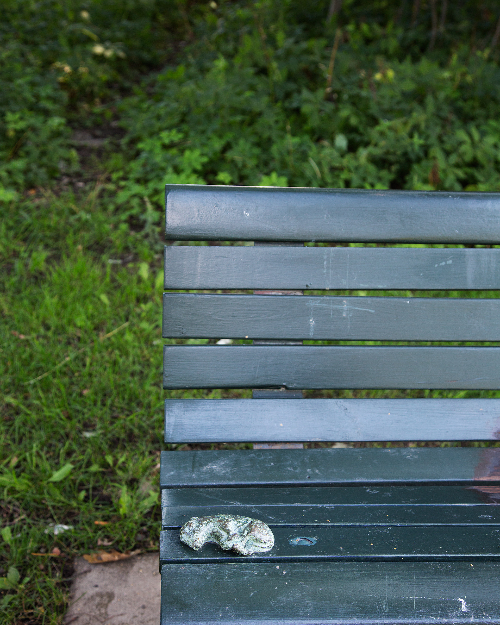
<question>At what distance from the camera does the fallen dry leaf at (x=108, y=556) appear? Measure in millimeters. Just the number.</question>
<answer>1551</answer>
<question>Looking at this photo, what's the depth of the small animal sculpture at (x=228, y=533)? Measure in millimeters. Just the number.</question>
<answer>1208</answer>
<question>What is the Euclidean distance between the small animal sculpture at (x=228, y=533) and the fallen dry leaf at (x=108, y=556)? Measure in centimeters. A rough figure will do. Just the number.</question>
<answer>43</answer>
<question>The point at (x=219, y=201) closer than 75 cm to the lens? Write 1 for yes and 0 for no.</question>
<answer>0</answer>
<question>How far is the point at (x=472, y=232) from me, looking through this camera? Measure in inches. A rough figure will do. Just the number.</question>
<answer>55</answer>
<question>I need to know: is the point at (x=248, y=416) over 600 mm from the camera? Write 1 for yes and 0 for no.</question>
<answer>1</answer>
